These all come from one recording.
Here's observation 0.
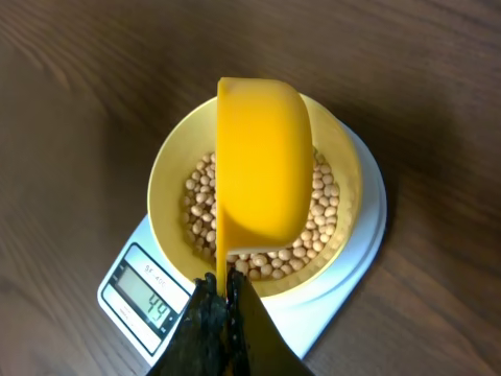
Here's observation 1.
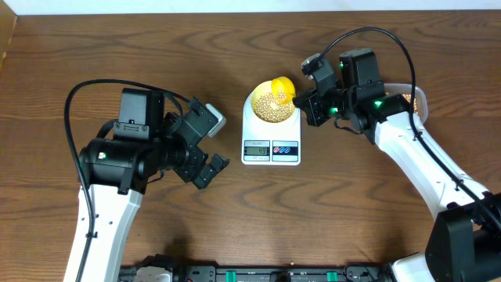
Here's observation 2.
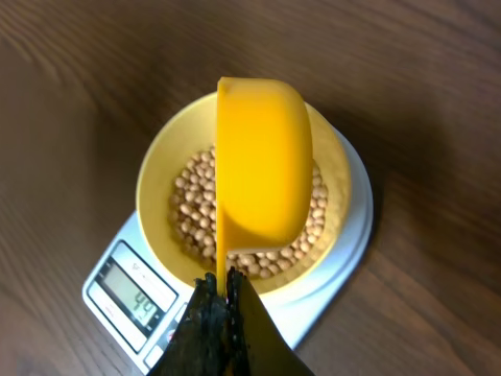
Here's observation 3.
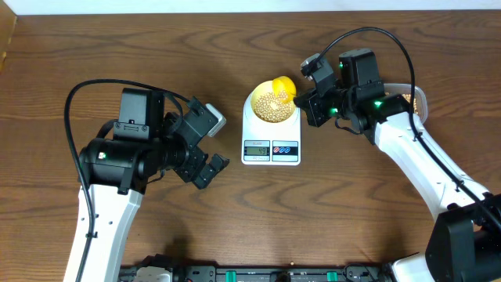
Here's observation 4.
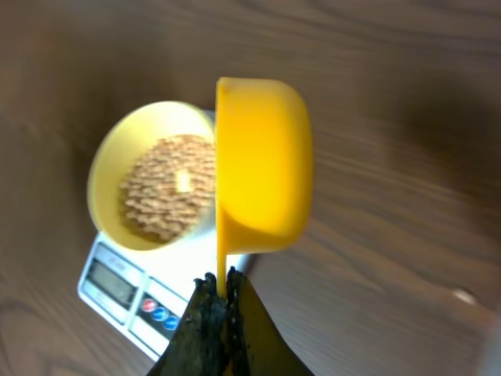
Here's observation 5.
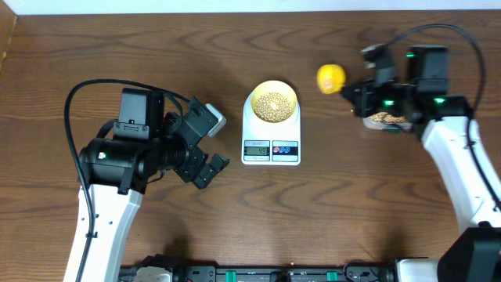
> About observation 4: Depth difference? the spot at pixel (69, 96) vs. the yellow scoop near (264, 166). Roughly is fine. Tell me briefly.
14 in.
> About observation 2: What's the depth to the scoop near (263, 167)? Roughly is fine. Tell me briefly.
Roughly 4 in from the viewpoint.
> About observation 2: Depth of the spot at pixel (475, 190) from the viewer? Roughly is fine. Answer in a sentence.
The spot at pixel (475, 190) sits about 9 in away.
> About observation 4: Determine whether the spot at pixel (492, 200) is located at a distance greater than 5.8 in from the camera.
Yes.
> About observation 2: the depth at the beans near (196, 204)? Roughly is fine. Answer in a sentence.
I'd say 9 in.
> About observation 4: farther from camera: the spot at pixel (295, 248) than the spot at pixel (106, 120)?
No.
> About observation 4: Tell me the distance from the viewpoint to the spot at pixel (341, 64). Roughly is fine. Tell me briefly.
13 in.
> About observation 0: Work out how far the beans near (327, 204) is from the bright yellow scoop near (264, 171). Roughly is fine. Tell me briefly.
roughly 4 in
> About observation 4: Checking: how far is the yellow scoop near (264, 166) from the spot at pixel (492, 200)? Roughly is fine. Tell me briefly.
Close to 9 in.
